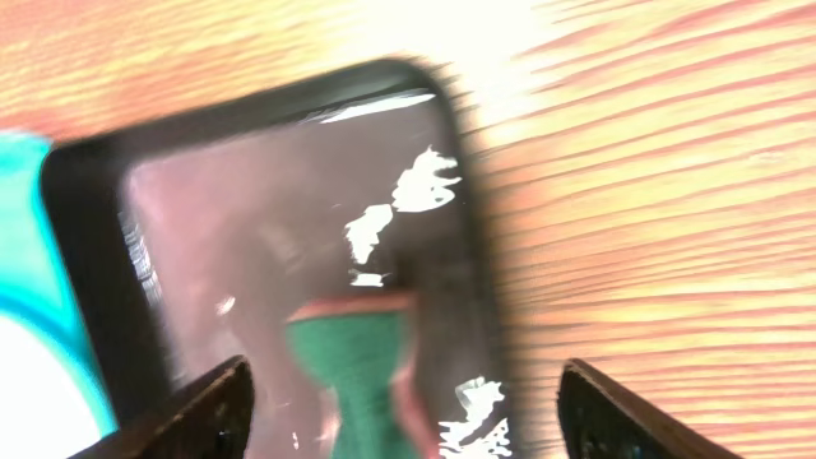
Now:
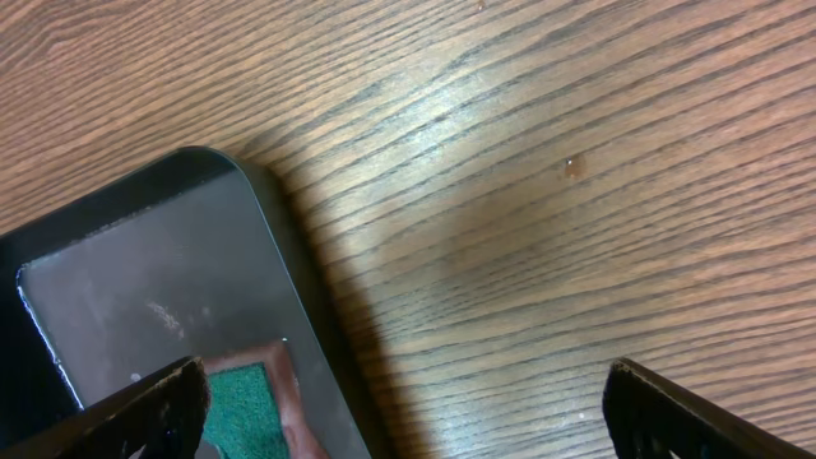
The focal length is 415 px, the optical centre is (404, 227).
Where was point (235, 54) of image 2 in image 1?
out of view
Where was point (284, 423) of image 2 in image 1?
[396, 381]
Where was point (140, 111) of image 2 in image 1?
[302, 13]
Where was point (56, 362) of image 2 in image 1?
[142, 277]
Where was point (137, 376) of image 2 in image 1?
[231, 306]
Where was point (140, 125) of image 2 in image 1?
[298, 29]
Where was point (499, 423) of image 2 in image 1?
hidden
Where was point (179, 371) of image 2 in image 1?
on the gripper
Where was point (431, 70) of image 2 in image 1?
[645, 28]
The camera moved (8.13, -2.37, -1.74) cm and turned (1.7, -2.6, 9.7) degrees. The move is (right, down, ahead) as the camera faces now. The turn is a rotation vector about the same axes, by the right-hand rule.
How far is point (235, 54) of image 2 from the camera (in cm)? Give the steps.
In image 1: out of view, so can't triangulate
Depth by eye ≈ 19.8 cm
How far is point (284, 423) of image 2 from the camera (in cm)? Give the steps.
In image 1: (396, 381)
Lens distortion: small
Corrected for the turn = (396, 381) rotated by (-1.7, 2.6, -9.7) degrees = (442, 393)
Disparity in x = 442 - 284 = 158 px
Pixels from centre = 442 - 404 = 38 px
Depth = (focal length · move right - pixels from centre · move ahead) / disparity = (415 · 8.13 - 38 · (-1.74)) / 158 = (3373.95 - (-66.12)) / 158 = 3440.07 / 158 = 21.8 cm
